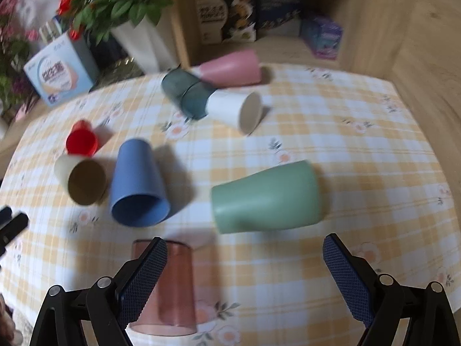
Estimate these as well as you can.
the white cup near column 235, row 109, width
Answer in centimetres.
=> 5.3 centimetres
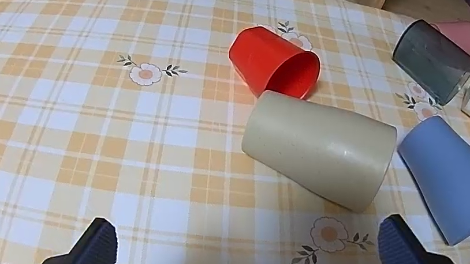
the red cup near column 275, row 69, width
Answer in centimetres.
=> 5.7 centimetres
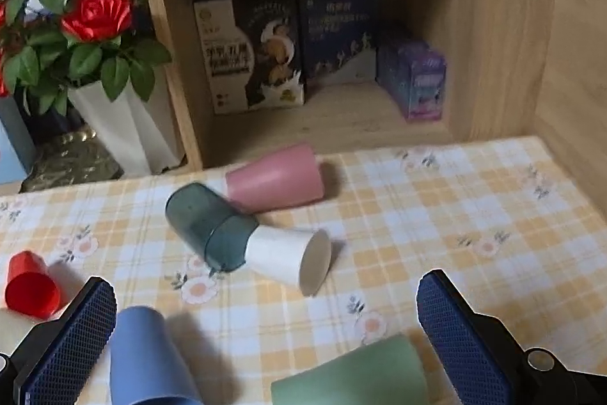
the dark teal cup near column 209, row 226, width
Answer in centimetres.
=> 6.3 centimetres
